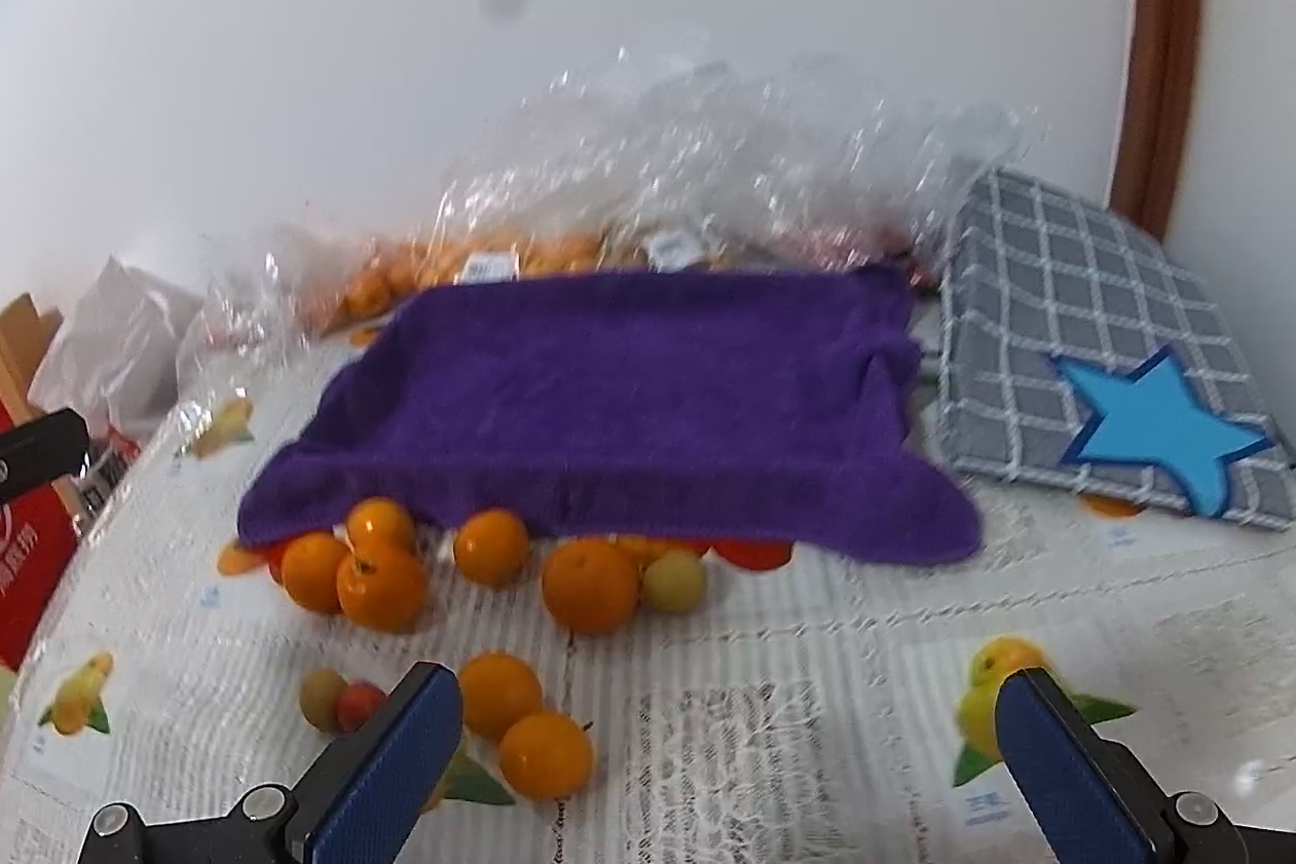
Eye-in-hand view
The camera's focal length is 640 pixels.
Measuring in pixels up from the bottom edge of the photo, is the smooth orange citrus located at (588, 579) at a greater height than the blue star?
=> no
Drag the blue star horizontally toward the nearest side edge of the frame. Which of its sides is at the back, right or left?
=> left
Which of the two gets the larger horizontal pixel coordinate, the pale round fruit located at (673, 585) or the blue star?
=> the blue star
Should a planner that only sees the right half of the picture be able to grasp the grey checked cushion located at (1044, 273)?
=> yes
